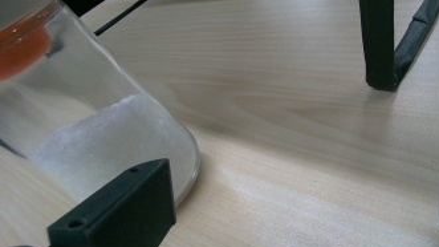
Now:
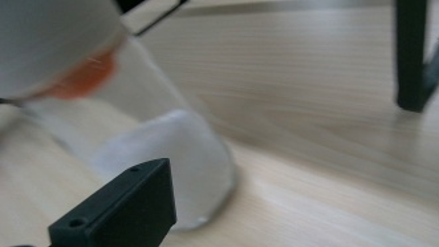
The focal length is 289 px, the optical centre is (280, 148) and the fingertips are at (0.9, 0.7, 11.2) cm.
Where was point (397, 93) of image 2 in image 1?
[365, 72]
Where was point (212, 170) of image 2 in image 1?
[173, 159]
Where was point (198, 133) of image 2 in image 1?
[154, 119]
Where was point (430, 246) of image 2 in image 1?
[400, 228]
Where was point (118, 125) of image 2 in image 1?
[69, 114]
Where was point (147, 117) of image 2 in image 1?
[101, 104]
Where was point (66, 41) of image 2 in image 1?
out of view
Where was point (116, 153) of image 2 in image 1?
[63, 144]
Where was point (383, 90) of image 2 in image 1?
[357, 71]
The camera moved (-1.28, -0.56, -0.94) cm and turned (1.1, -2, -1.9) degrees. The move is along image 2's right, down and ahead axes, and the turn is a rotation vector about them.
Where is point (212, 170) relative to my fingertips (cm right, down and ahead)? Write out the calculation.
Same point in image 1: (173, 159)
Lens distortion: small
With the camera's turn undone = (173, 159) rotated by (-1.1, 2, 1.9) degrees = (184, 161)
Shift in x = 184 - 212 = -28 px
Pixels from centre = 184 - 280 = -96 px
Depth = (focal length * move right - pixels from centre * move ahead) / shift = (289 * (-1.28) - (-96) * (-0.94)) / (-28) = (-369.92 - 90.24) / (-28) = -460.16 / (-28) = 16.4 cm
Right of the camera = (x - centre x) * depth / focal length = (212 - 280) * 16.4 / 289 = -3.9 cm
Down from the camera = (y - centre y) * depth / focal length = (170 - 148) * 16.4 / 289 = 1.2 cm
From the fingertips = (right, down, depth) - fingertips = (-3.9, 1.2, 16.4) - (0.9, 0.7, 11.2) = (-4.8, 0.5, 5.2) cm
Between the fingers? no
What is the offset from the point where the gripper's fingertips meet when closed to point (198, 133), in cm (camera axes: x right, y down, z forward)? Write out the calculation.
Same point in image 1: (154, 119)
Lens distortion: small
With the camera's turn undone = (154, 119) rotated by (-1.1, 2, 1.9) degrees = (167, 121)
Shift in x = 167 - 198 = -31 px
Pixels from centre = 167 - 280 = -113 px
Depth = (focal length * move right - pixels from centre * move ahead) / shift = (289 * (-1.28) - (-113) * (-0.94)) / (-31) = (-369.92 - 106.22) / (-31) = -476.14 / (-31) = 15.4 cm
Right of the camera = (x - centre x) * depth / focal length = (198 - 280) * 15.4 / 289 = -4.4 cm
Down from the camera = (y - centre y) * depth / focal length = (133 - 148) * 15.4 / 289 = -0.8 cm
From the fingertips = (right, down, depth) - fingertips = (-4.4, -0.8, 15.4) - (0.9, 0.7, 11.2) = (-5.3, -1.5, 4.2) cm
Between the fingers? no
